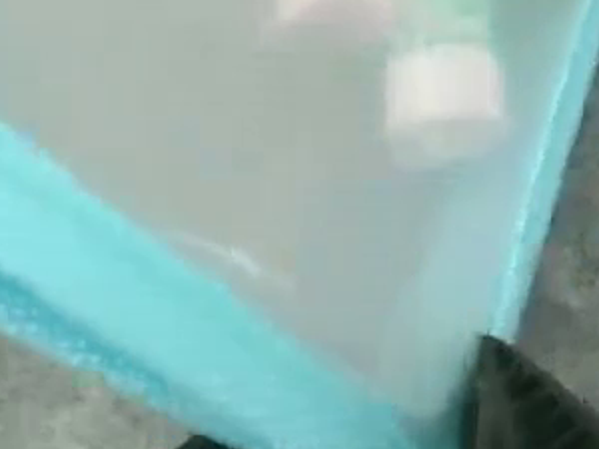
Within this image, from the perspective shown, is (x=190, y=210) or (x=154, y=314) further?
(x=190, y=210)

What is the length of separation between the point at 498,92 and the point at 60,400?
4.51 inches

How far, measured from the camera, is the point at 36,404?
0.652 feet

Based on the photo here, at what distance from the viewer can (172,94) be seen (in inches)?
7.59

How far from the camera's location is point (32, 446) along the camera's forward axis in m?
0.198

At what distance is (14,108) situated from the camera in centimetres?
19.0

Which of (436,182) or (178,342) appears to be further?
(436,182)

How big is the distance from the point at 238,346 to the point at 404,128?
104 millimetres

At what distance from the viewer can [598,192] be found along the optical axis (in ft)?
0.711

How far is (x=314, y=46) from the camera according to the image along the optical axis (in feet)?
0.649

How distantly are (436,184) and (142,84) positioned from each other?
0.064m

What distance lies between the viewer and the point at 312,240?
0.192m

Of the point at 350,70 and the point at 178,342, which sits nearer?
the point at 178,342

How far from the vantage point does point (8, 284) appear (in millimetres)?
95

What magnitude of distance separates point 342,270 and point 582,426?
3.46 inches

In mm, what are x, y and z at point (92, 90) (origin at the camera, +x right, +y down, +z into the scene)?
(-41, -27, 191)

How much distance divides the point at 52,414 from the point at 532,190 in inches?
4.39

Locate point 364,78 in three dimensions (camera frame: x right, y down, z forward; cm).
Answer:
(1.4, -3.2, 19.8)

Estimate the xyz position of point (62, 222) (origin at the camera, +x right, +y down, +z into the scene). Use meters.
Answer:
(-0.023, 0.000, 0.096)

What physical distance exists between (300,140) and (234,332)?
0.096m

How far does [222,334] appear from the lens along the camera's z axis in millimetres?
103
